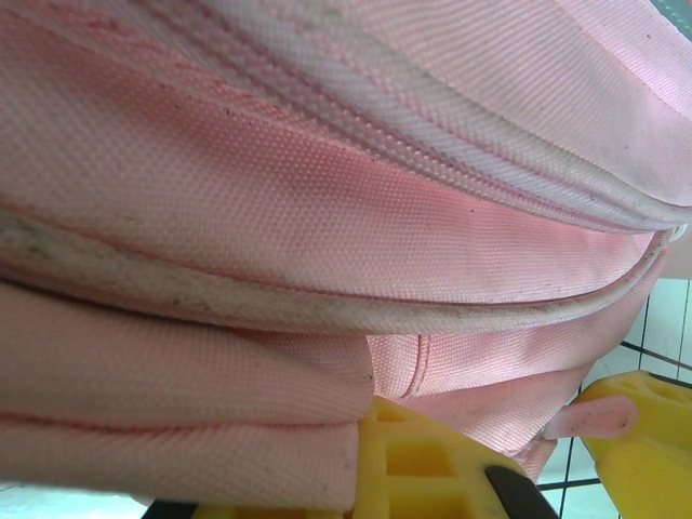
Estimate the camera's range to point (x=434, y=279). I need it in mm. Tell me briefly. The distance from the camera to point (x=434, y=279) is 81 mm.
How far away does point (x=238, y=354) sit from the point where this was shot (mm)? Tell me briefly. The range from the camera to point (x=238, y=354) is 62 mm.
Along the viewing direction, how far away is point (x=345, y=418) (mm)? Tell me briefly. Along the camera's viewing axis, point (x=345, y=418) is 71 mm out.
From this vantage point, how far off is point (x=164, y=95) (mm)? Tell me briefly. The camera is separated from point (x=164, y=95) by 60 mm.
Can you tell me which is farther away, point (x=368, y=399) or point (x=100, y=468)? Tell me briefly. Comparing point (x=100, y=468) and point (x=368, y=399), the more distant object is point (x=368, y=399).
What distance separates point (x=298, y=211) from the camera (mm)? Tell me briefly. From where the picture was taken, point (x=298, y=211) is about 68 mm away.
